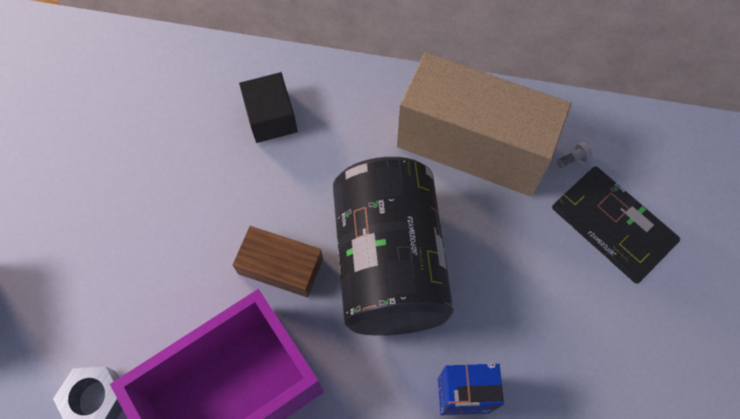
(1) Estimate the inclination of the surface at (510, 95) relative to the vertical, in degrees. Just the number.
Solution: 90
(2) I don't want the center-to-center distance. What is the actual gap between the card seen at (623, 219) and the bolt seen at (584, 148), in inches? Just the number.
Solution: 0.3
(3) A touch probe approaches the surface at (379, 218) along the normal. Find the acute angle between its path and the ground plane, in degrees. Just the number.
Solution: 78
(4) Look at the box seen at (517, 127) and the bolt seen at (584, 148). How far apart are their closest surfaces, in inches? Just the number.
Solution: 0.3
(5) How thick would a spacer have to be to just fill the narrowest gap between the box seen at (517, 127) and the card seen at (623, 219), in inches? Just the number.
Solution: 0.7
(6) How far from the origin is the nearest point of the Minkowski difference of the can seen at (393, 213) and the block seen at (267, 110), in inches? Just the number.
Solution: 2.8
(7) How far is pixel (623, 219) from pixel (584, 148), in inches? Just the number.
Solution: 2.5
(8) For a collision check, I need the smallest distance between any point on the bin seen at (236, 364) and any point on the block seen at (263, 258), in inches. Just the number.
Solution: 0.7
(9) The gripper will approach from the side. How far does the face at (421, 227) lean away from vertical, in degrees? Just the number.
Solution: 57
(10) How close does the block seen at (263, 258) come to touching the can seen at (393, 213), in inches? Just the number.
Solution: 0.6
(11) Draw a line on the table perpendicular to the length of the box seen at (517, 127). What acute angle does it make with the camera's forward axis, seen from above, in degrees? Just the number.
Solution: 23
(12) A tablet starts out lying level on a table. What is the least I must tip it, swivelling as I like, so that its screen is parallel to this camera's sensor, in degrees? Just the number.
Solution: 23
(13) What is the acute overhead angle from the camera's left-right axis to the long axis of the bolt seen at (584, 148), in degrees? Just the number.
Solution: 28
